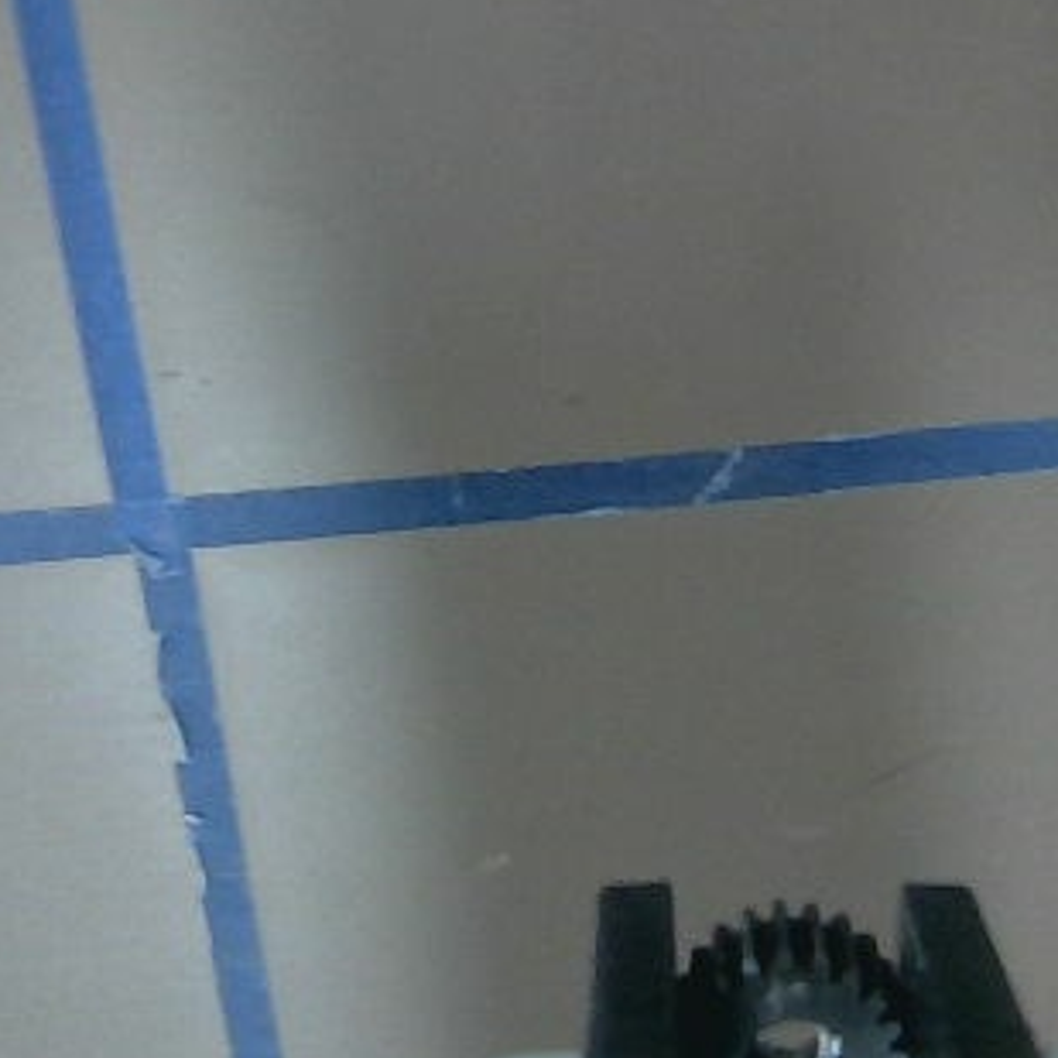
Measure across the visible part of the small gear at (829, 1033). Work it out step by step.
Physical span ≈ 1.6 cm
Opposite edges: (705, 1045), (899, 1027)
Span in the image = √((899 − 705)² + (1045 − 1027)²) = 195 px
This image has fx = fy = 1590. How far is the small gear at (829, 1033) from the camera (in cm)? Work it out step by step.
Distance from the camera = focal length × physical span ÷ span in the image = 1590 × 1.6 ÷ 195 = 13.0 cm
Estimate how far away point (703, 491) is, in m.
0.299
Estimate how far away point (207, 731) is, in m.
0.306
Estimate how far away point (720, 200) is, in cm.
28.5
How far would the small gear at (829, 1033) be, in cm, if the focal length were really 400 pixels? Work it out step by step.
Distance from the camera = focal length × physical span ÷ span in the image = 400 × 1.6 ÷ 195 = 3.3 cm
